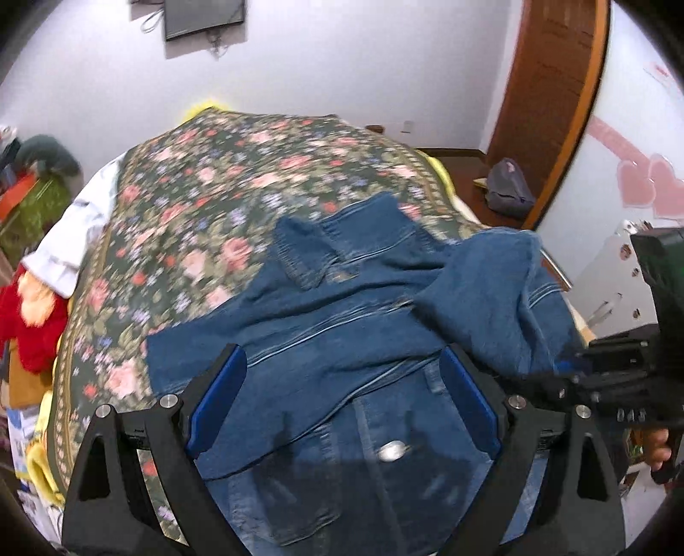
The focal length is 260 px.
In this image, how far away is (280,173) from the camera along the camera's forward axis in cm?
42.8

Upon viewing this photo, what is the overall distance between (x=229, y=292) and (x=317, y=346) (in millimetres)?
158

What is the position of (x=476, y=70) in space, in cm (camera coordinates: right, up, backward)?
(102.6, 156.3, -134.4)

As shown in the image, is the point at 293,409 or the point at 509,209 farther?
the point at 509,209

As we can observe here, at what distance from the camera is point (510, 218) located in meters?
1.416

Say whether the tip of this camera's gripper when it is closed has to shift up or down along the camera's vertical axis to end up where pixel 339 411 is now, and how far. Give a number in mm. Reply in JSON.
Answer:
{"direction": "down", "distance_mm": 86}

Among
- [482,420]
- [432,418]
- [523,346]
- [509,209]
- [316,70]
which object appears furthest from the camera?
[509,209]

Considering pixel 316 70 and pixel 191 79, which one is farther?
pixel 316 70

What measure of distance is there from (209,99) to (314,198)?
4.016ft

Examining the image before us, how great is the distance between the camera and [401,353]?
24.5 centimetres

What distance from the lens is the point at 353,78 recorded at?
4.045 feet

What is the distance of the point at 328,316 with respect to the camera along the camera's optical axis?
0.927ft

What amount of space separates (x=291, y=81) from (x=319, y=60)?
0.654 feet

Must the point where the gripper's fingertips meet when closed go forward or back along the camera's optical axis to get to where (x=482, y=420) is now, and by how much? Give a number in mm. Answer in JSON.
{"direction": "back", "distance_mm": 63}

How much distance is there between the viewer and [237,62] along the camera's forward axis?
929mm

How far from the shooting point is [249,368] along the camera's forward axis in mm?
254

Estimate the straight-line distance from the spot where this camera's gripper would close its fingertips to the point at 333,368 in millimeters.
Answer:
121

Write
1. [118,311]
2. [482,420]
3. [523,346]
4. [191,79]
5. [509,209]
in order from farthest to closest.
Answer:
1. [509,209]
2. [191,79]
3. [118,311]
4. [523,346]
5. [482,420]

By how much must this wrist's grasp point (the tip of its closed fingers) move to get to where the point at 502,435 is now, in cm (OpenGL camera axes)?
(4.8, -1.3, 7.4)

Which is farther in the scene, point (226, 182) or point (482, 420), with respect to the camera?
point (226, 182)

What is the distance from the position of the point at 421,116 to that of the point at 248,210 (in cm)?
175.7

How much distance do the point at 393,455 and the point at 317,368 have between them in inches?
4.34

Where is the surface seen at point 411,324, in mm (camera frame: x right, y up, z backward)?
(74, -52, -270)

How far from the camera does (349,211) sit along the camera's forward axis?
0.353 m

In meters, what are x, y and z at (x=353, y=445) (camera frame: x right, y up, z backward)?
(0.009, -0.141, -0.185)

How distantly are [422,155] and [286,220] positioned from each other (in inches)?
15.58

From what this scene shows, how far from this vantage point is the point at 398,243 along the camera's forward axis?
33.3cm
